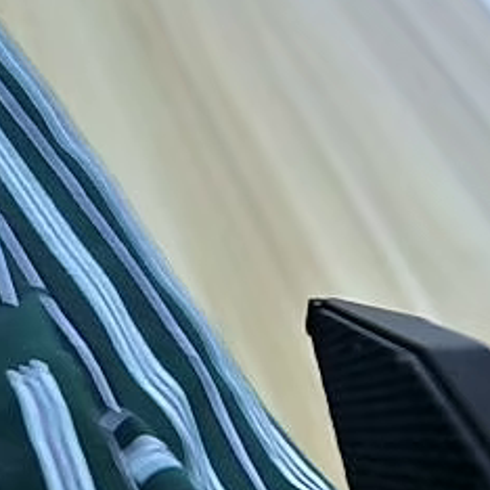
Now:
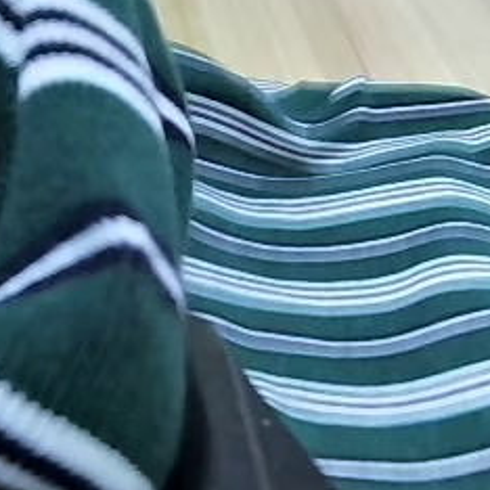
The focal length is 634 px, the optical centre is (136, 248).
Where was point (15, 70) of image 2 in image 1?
moved
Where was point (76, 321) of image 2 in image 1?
moved
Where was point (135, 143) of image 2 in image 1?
moved
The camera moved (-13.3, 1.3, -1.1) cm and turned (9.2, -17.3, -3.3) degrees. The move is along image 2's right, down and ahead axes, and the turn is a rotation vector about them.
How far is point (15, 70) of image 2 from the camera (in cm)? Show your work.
Match in image 1: it moved, so can't triangulate
Depth ≈ 6.7 cm
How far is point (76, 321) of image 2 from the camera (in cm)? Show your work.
Match in image 1: it moved, so can't triangulate
Depth ≈ 5.4 cm
